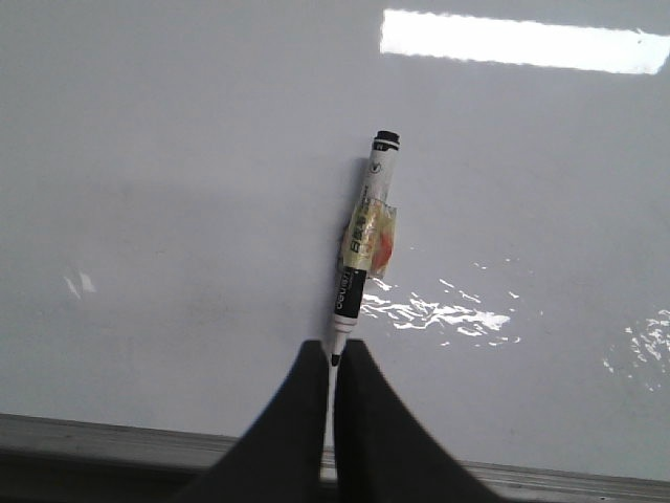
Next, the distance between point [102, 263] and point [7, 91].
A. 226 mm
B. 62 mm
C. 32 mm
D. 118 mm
D.
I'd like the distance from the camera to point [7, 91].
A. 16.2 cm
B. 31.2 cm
B.
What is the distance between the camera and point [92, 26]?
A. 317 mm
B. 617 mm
A.
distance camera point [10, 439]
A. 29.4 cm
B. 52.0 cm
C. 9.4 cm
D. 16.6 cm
A.
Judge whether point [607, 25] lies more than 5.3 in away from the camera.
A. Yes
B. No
A.
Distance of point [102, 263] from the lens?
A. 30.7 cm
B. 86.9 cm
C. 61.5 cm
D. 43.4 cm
A.
